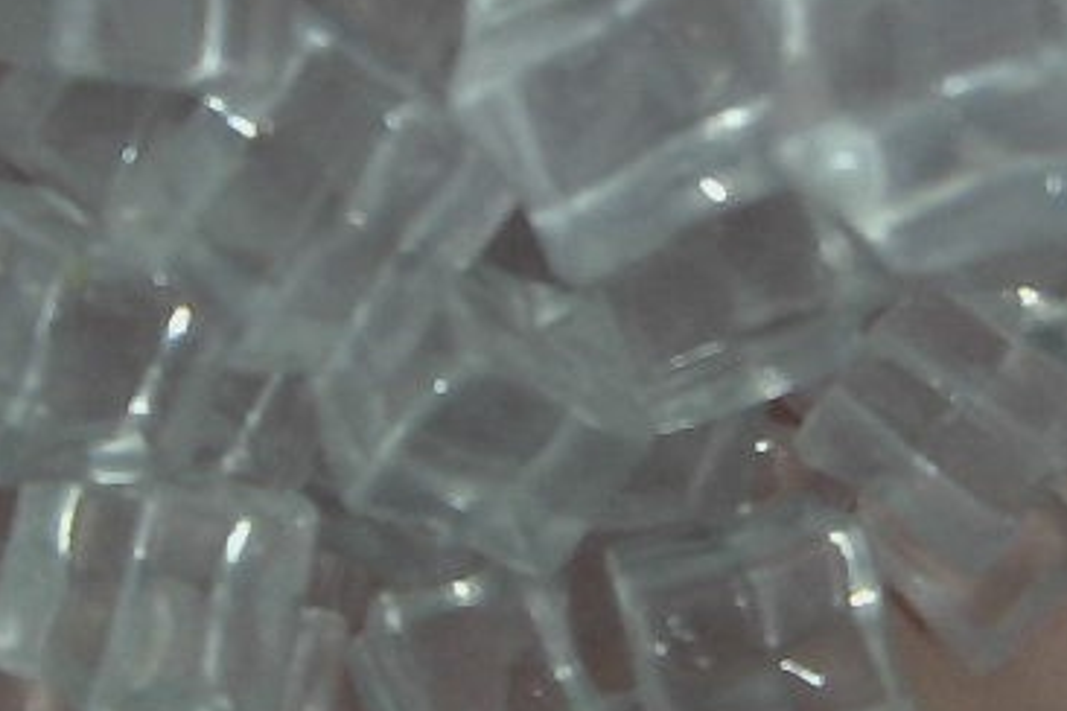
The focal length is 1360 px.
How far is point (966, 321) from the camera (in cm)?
13.8
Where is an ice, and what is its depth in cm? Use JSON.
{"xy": [613, 74], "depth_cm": 10.2}
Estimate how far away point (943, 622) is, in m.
0.155
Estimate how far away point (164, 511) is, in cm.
12.9
